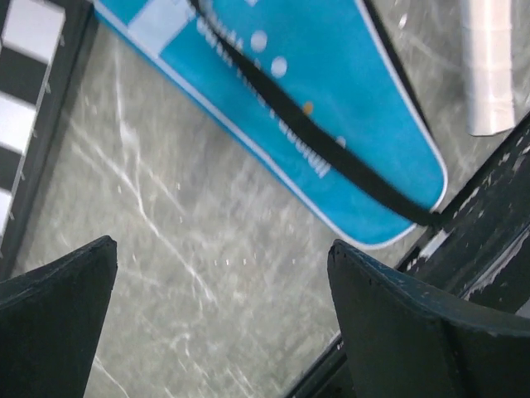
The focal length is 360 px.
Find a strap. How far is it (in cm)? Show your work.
Position in the image: (316, 138)
Endpoints: (218, 42), (423, 225)
Apparent size = √((423 - 218)² + (225 - 42)²) = 275 px
Physical size ≈ 22.2 cm
Distance from the camera = focal length · physical size / apparent size = 360 · 22.2 / 275 = 29.1 cm
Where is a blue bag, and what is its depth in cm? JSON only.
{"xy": [311, 41], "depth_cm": 26.8}
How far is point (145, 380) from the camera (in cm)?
35.4
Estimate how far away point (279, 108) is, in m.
0.277
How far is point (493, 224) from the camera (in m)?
0.321
